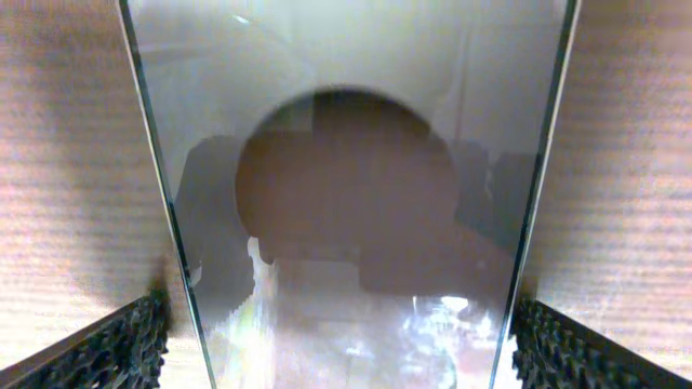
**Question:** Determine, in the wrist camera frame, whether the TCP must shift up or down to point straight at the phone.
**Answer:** Up.

